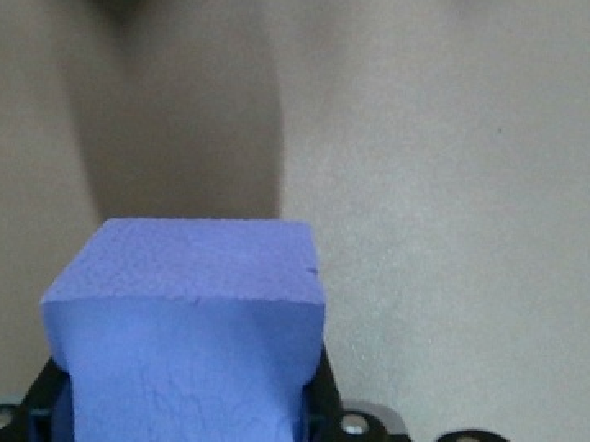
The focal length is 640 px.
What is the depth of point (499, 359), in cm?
23.5
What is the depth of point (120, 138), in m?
0.22
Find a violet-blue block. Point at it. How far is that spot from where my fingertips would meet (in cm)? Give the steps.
Where the fingertips would meet: at (193, 389), depth ≈ 16.4 cm
Violet-blue block: at (182, 321), depth ≈ 12.8 cm
Forward = object depth − fingertip depth = 12.8 − 16.4 = -3.6 cm
Right of the fingertips ≈ 0.0 cm
Down from the fingertips ≈ -2.7 cm
Total distance = √(forward² + right² + down²) = √((-3.6)² + 0.0² + (-2.7)²) = 4.5 cm
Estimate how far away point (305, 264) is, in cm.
14.4
